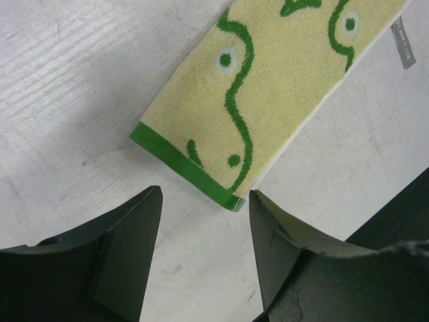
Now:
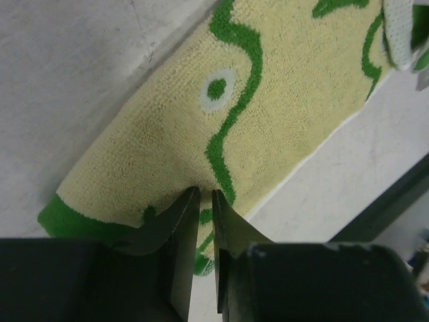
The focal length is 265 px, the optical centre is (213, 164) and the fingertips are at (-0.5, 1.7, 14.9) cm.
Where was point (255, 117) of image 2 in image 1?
[255, 81]
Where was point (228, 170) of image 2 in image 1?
[245, 122]
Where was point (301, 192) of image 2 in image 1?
[307, 166]
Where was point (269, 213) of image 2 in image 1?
[280, 180]
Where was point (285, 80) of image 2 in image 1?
[272, 56]
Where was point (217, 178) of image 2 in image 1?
[237, 128]
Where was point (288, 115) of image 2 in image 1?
[281, 81]
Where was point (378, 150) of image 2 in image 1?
[379, 139]
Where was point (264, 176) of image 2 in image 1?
[272, 129]
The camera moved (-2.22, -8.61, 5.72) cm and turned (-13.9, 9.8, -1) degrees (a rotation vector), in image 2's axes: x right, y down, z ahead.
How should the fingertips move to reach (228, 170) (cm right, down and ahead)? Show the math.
Same point in image 1: (245, 122)
Lens distortion: small
Without the rotation = (245, 122) rotated by (13.9, -9.8, 1) degrees = (201, 53)
Parallax in y = 53 - 170 = -117 px
Pixels from centre = 53 - 164 = -111 px
Depth = (focal length * move down - pixels from centre * move ahead) / parallax = (265 * (-8.61) - (-111) * 5.72) / (-117) = (-2281.65 - (-634.92)) / (-117) = -1646.73 / (-117) = 14.1 cm
Right of the camera = (x - centre x) * depth / focal length = (228 - 213) * 14.1 / 265 = 0.8 cm
Down from the camera = (y - centre y) * depth / focal length = (170 - 164) * 14.1 / 265 = 0.3 cm
Offset = (right, down, depth) - fingertips = (0.8, 0.3, 14.1) - (-0.5, 1.7, 14.9) = (1.3, -1.4, -0.8) cm
Between the fingers? maybe
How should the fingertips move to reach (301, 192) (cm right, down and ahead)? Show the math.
Same point in image 1: (307, 166)
Lens distortion: small
Without the rotation = (307, 166) rotated by (13.9, -9.8, 1) degrees = (261, 103)
Parallax in y = 103 - 192 = -89 px
Pixels from centre = 103 - 164 = -61 px
Depth = (focal length * move down - pixels from centre * move ahead) / parallax = (265 * (-8.61) - (-61) * 5.72) / (-89) = (-2281.65 - (-348.92)) / (-89) = -1932.73 / (-89) = 21.7 cm
Right of the camera = (x - centre x) * depth / focal length = (301 - 213) * 21.7 / 265 = 7.2 cm
Down from the camera = (y - centre y) * depth / focal length = (192 - 164) * 21.7 / 265 = 2.3 cm
Offset = (right, down, depth) - fingertips = (7.2, 2.3, 21.7) - (-0.5, 1.7, 14.9) = (7.7, 0.6, 6.8) cm
Between the fingers? no
